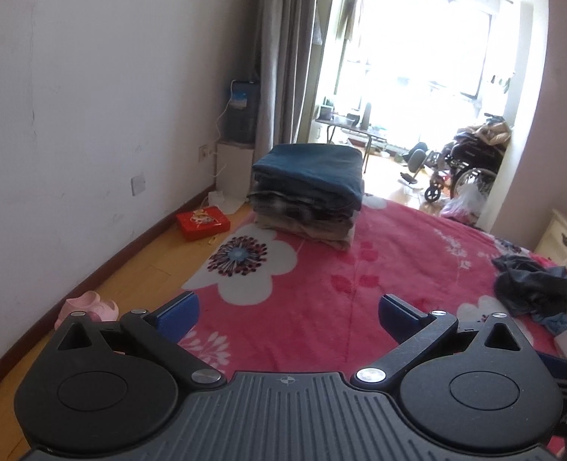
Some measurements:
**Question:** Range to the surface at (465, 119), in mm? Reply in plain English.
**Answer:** Relative to the camera, the surface at (465, 119) sits at a depth of 2604mm.

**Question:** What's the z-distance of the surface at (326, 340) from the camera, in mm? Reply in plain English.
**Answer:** The surface at (326, 340) has a depth from the camera of 419mm.

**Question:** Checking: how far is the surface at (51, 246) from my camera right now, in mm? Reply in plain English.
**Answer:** From where the picture was taken, the surface at (51, 246) is about 754mm away.

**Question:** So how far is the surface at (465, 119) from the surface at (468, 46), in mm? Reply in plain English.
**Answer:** Between the surface at (465, 119) and the surface at (468, 46), the distance is 927mm.

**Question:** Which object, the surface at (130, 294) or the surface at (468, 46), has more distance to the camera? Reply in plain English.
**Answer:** Between the surface at (130, 294) and the surface at (468, 46), the more distant from the lens is the surface at (468, 46).

